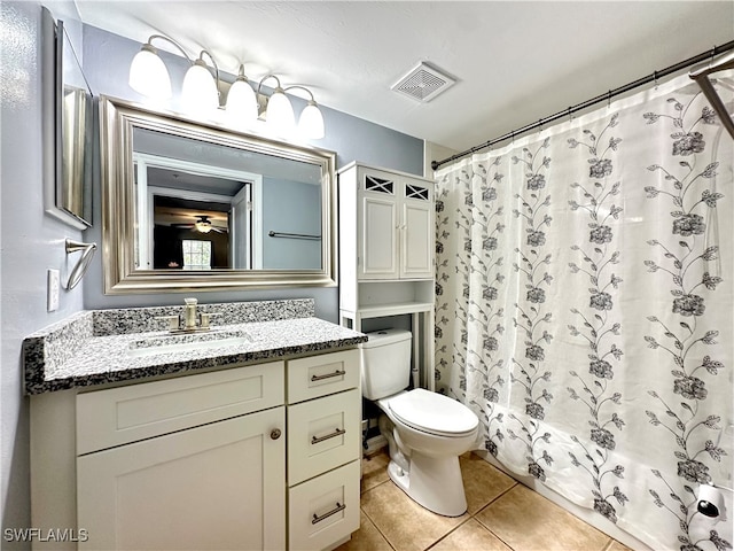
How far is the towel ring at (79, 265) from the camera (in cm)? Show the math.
Opposite edges: (70, 239), (70, 290)
Actual size ≈ 16.7 cm
Apparent size = 290 - 239 = 51 px
Focal length ≈ 290 px
Depth = focal length * actual size / apparent size = 290 * 16.7 / 51 = 95.0 cm
